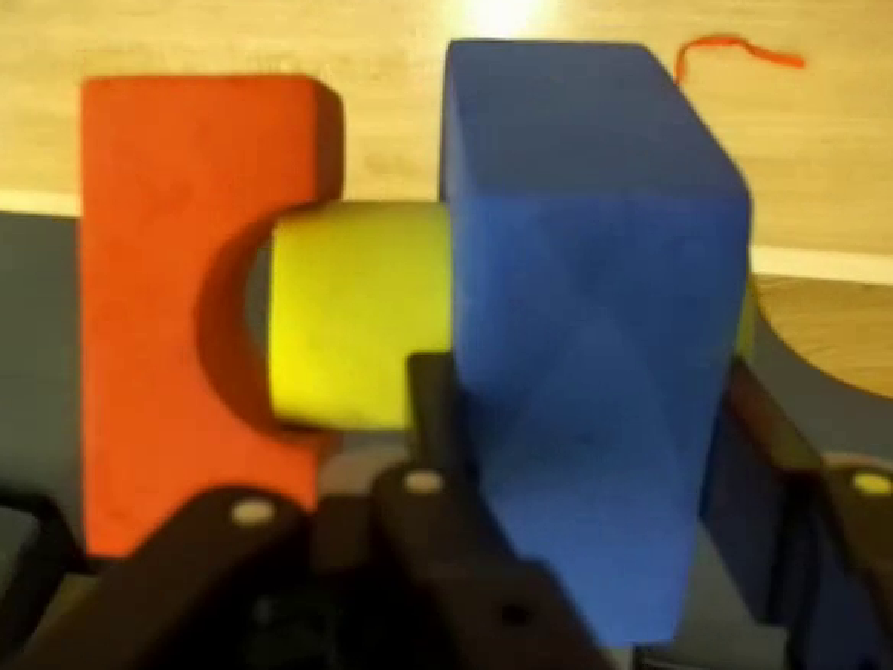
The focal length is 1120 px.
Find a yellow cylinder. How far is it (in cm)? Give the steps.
Location: (363, 315)
Edges: (358, 202), (358, 430)
Size in the image = 430 - 202 = 228 px
Actual size ≈ 3.4 cm
Distance = focal length × actual size / size in the image = 1120 × 3.4 / 228 = 16.7 cm
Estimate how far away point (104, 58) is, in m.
0.608
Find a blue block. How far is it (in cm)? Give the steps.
Location: (601, 340)
Edges: (450, 343), (734, 343)
Size in the image = 734 - 450 = 284 px
Actual size ≈ 3.8 cm
Distance = focal length × actual size / size in the image = 1120 × 3.8 / 284 = 15.0 cm
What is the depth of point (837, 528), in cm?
12.0
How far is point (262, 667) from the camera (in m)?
0.115
